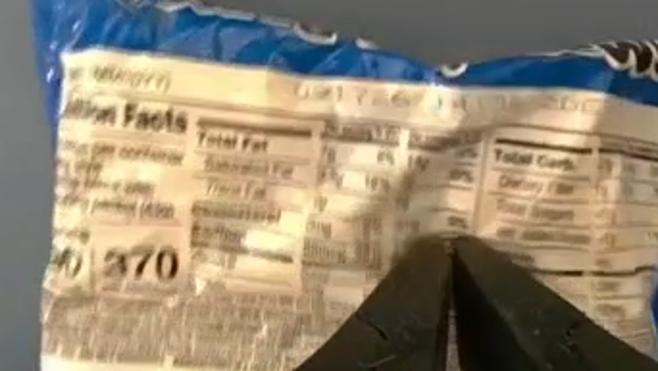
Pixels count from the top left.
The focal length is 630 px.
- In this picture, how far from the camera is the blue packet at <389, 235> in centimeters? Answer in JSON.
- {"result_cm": 10.4}
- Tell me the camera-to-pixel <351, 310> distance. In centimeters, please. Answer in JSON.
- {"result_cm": 10.6}
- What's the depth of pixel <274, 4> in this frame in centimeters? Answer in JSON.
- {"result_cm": 11.9}
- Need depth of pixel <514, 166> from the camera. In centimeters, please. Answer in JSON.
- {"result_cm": 10.0}
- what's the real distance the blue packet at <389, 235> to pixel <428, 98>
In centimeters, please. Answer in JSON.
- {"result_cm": 2.4}
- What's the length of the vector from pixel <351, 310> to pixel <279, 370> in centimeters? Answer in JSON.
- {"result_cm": 1.6}
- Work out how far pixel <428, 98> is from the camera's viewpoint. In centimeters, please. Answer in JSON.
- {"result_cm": 9.8}
